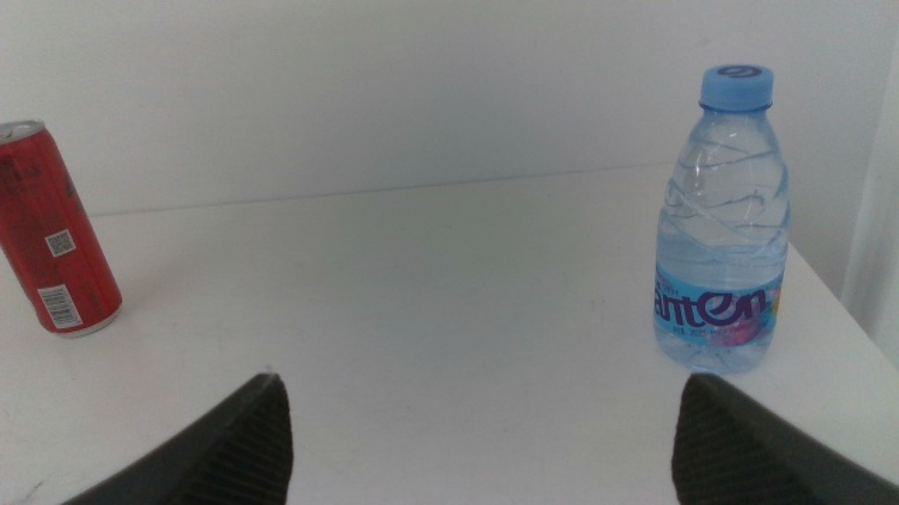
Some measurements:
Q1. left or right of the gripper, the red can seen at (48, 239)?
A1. left

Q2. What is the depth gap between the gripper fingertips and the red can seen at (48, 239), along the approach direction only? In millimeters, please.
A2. about 299 mm

